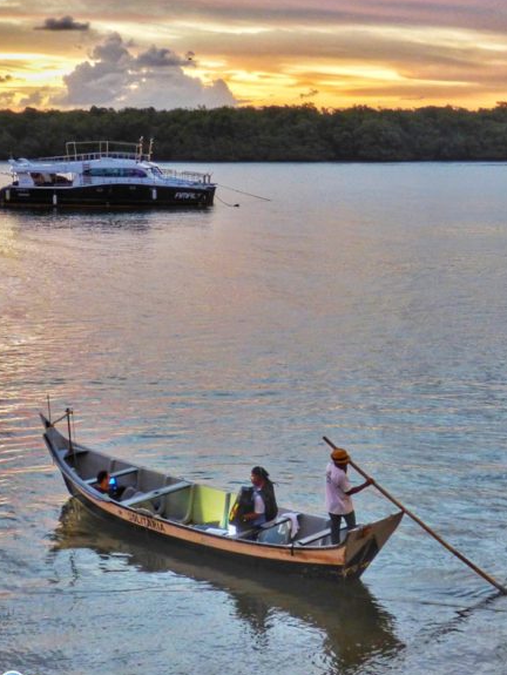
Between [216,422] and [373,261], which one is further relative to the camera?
[373,261]

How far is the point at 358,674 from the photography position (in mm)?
16018

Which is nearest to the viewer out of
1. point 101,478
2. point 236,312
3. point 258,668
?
point 258,668

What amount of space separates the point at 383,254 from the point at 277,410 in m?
43.2

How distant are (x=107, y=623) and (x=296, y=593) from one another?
3.35 meters

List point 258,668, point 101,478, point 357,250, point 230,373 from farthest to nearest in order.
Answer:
point 357,250
point 230,373
point 101,478
point 258,668

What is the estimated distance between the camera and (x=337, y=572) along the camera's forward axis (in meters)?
17.9

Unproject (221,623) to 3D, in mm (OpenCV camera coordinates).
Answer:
(-552, 4900, 17496)

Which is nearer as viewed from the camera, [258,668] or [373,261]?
[258,668]

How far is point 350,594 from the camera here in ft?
59.6

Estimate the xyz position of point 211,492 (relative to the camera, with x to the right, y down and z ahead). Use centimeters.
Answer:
(-83, 308, 2033)

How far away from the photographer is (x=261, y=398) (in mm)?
30326

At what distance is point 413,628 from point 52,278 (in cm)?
4339

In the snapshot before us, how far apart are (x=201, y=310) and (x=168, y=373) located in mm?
13329

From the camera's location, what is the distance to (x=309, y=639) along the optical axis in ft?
55.6

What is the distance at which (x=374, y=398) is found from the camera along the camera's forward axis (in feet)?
99.5

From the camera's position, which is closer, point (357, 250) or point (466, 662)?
point (466, 662)

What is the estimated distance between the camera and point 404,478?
77.8 feet

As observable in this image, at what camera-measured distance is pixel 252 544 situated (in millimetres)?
18216

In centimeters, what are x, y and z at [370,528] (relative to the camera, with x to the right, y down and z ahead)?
(198, 324, 1730)

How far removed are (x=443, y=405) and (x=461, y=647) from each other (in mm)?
13435

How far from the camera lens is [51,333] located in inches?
1578

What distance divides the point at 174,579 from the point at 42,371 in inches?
614
